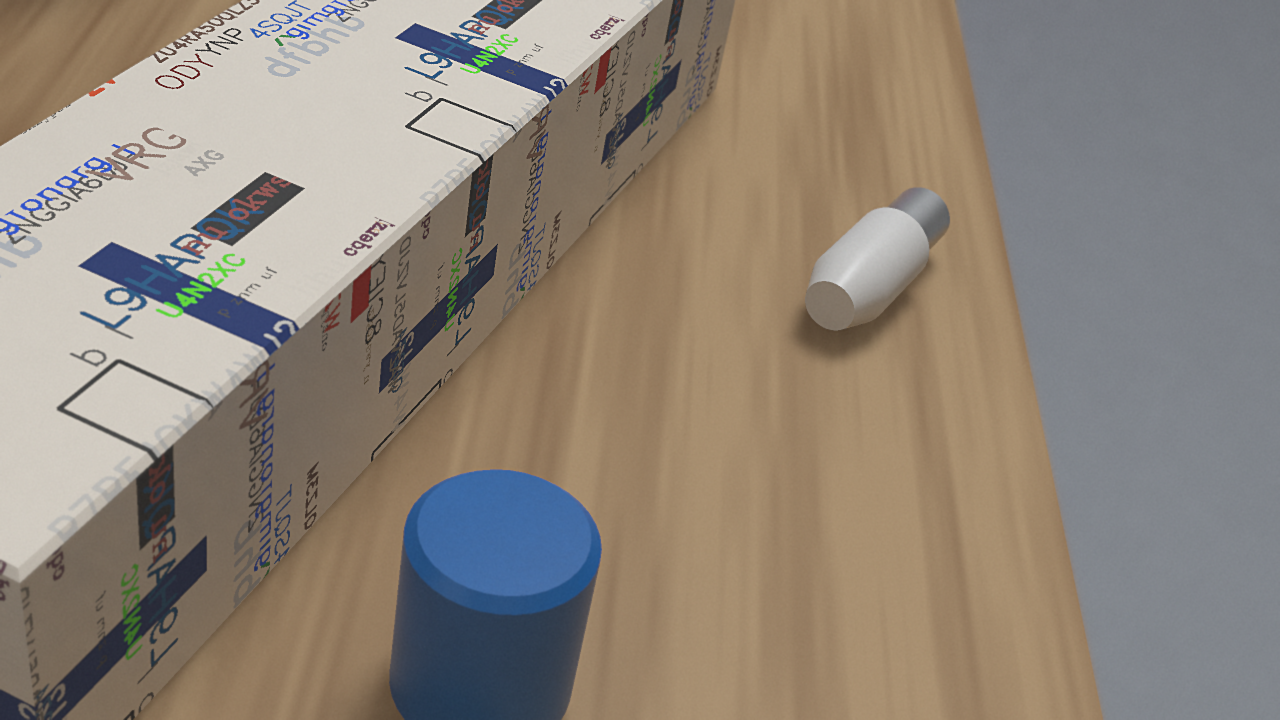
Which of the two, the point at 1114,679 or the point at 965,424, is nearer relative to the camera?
the point at 965,424

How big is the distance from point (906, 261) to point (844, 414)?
0.032 metres

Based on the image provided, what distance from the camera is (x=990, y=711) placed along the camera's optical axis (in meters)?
0.203

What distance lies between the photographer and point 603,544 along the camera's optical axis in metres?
0.214

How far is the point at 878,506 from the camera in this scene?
0.229 m

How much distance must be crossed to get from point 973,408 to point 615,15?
8.4 cm

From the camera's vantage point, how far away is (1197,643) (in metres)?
1.565

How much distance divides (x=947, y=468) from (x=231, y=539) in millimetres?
108

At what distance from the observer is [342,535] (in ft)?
0.681

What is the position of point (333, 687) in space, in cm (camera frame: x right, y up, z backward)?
(-3.6, -3.9, -18.9)

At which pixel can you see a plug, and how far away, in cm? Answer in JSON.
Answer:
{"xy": [876, 260], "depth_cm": 25.5}

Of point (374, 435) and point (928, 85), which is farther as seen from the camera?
point (928, 85)

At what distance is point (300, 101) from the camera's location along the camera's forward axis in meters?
0.216

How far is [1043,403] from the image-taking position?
1.822 m

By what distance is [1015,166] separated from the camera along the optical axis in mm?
2233

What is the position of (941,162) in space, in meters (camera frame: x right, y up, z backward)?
(0.059, 0.038, -0.308)

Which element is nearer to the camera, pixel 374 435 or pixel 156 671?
pixel 156 671

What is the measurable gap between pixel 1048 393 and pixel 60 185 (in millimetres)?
1734
